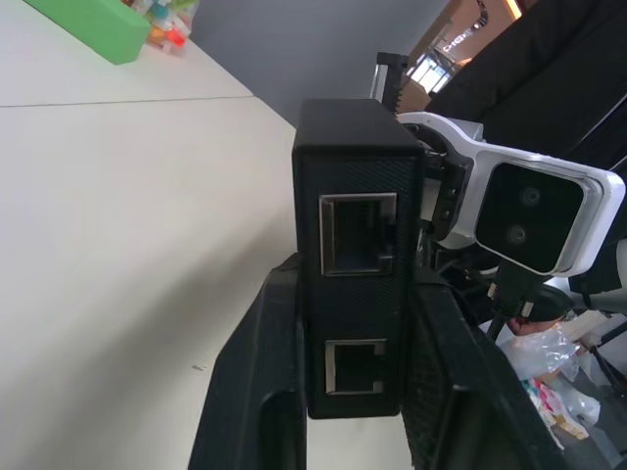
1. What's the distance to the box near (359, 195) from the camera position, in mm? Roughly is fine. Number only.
72
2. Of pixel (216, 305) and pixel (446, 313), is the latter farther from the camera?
No.
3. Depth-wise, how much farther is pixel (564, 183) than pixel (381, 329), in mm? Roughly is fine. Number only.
58
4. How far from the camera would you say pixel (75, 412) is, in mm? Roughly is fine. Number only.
168
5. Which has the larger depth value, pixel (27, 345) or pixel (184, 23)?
pixel (184, 23)
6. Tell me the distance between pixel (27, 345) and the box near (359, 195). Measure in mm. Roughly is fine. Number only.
183
